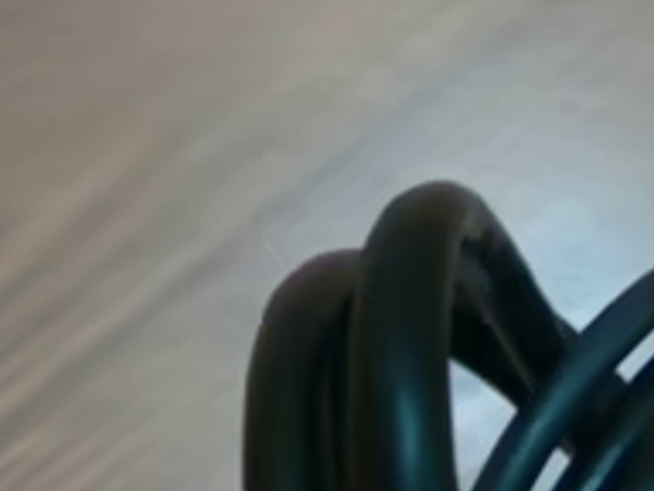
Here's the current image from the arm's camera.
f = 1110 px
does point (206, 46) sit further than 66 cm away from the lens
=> No
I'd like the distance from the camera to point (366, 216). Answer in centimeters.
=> Approx. 34.3 cm
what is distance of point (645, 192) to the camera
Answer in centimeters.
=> Approx. 33.1 cm
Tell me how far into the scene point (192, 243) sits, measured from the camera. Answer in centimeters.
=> Approx. 35.0 cm
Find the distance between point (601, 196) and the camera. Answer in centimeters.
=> Approx. 33.3 cm
